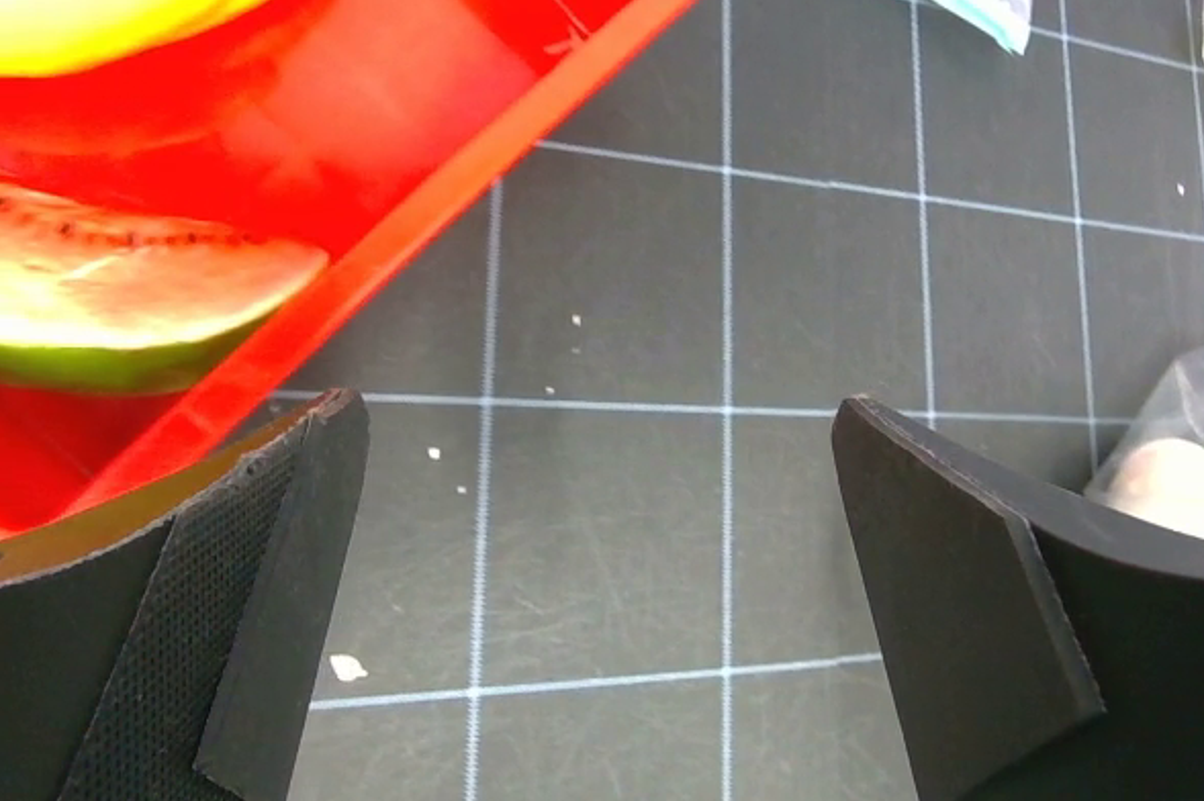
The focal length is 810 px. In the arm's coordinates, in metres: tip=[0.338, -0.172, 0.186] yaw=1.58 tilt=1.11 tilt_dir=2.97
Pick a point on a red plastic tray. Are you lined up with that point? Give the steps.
Red plastic tray: at (477, 95)
Going straight down, the gripper lands at: (458, 457)
Offset right in the image ≈ 0.000 m
Offset up in the image ≈ 0.143 m
Image right, in the arm's axes = (cos(yaw), sin(yaw)) = (cos(1.58), sin(1.58)) = (-0.009, 1.000)
Image up, in the arm's axes = (-sin(yaw), cos(yaw)) = (-1.000, -0.009)
Move = offset right * image right + offset up * image up = 0.000 * (-0.009, 1.000) + 0.143 * (-1.000, -0.009) = (-0.143, -0.001) m
Target = tip + move = (0.338, -0.172) + (-0.143, -0.001) = (0.195, -0.173) m
Distance to move = sqrt((-0.143)^2 + (-0.001)^2) = 0.143 m
Lined up (within 0.02 m)? 0.143 >= 0.02, so no
